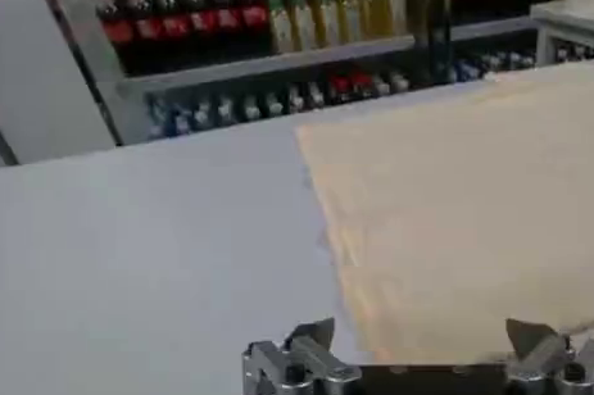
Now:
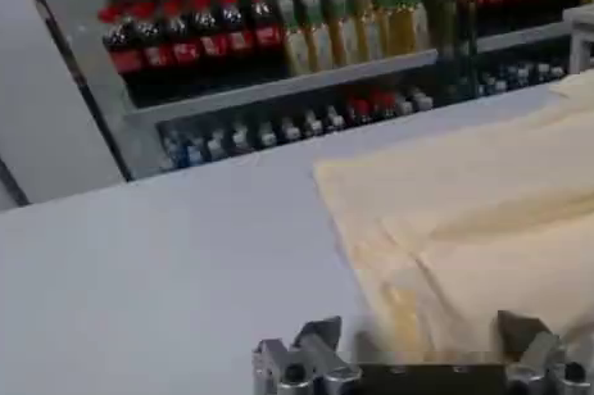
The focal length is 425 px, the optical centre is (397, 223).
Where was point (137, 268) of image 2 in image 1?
[137, 211]
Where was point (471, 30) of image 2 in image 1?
[446, 19]
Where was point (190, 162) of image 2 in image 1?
[178, 131]
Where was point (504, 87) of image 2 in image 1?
[476, 74]
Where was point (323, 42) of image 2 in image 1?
[307, 24]
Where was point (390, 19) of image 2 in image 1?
[370, 5]
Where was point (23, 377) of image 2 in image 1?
[60, 278]
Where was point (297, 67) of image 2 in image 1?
[281, 45]
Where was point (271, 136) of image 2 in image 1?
[255, 110]
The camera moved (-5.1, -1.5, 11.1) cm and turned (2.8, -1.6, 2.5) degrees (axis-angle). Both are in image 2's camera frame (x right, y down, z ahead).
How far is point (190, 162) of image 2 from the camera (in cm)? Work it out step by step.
Same point in image 1: (178, 131)
Lens distortion: small
Corrected for the turn = (178, 131) rotated by (-2.8, 1.6, -2.5) degrees = (191, 163)
Disparity in x = 191 - 190 = 1 px, too small to triangulate
Depth ≈ 123.1 cm
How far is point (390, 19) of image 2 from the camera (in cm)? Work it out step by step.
Same point in image 1: (370, 5)
Lens distortion: small
Corrected for the turn = (370, 5) rotated by (-2.8, 1.6, -2.5) degrees = (374, 32)
Disparity in x = 374 - 390 = -16 px
Pixels from centre = 374 - 397 = -23 px
Depth = (focal length · move right - pixels from centre · move ahead) / disparity = (425 · (-5.1) - (-23) · 11.1) / (-16) = (-2167.5 - (-255.3)) / (-16) = -1912.2 / (-16) = 119.5 cm
